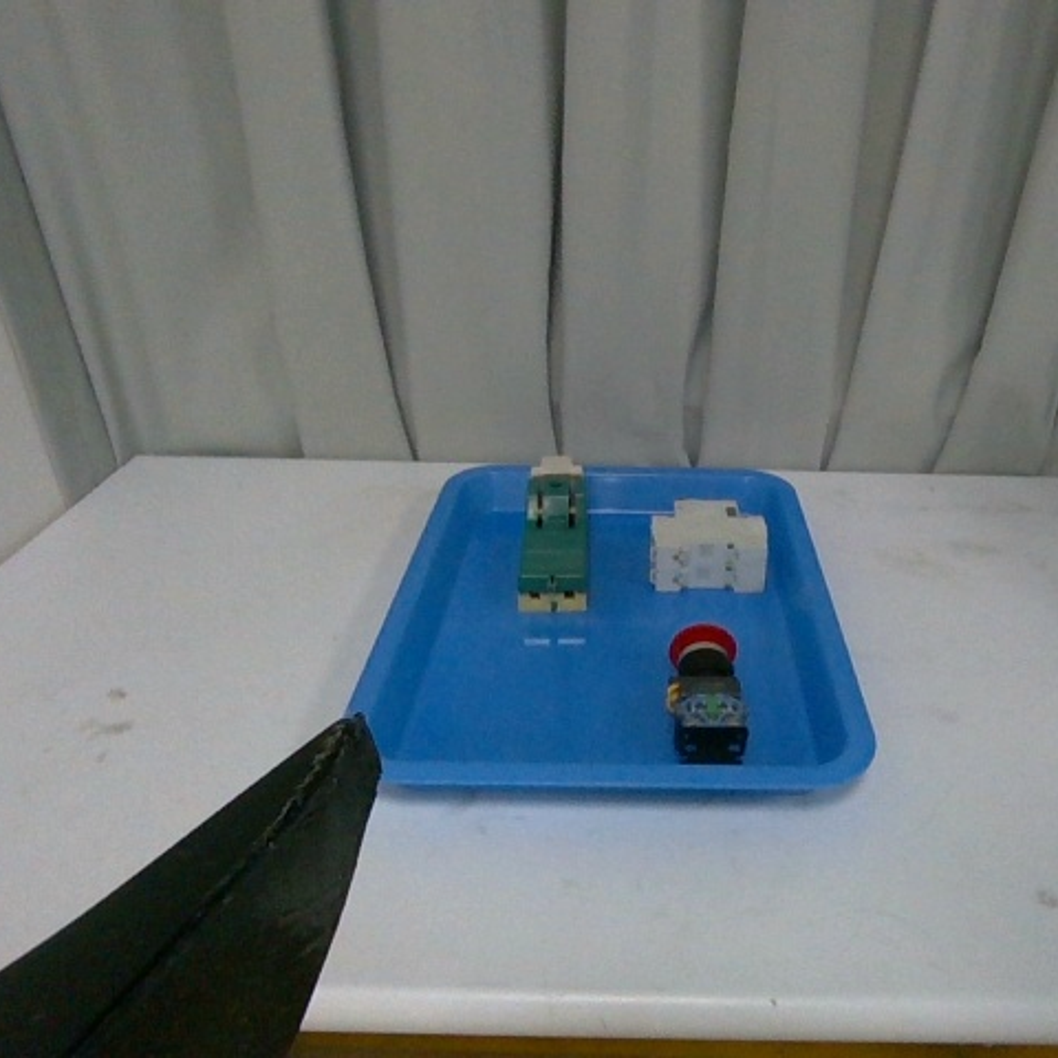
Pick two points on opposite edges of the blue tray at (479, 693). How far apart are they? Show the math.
True span ~ 25.7 cm
Edge pixels: (383, 626), (839, 631)
Span in pixels = sqrt((839 - 383)**2 + (631 - 626)**2) = 456 px
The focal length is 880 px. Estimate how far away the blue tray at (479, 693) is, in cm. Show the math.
Depth = focal length * true span / span in pixels = 880 * 25.7 / 456 = 49.6 cm
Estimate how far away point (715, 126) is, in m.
0.588
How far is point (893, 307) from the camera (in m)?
0.653
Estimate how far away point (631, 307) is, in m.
0.652
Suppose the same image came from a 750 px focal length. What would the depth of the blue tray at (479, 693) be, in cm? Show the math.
Depth = focal length * true span / span in pixels = 750 * 25.7 / 456 = 42.3 cm
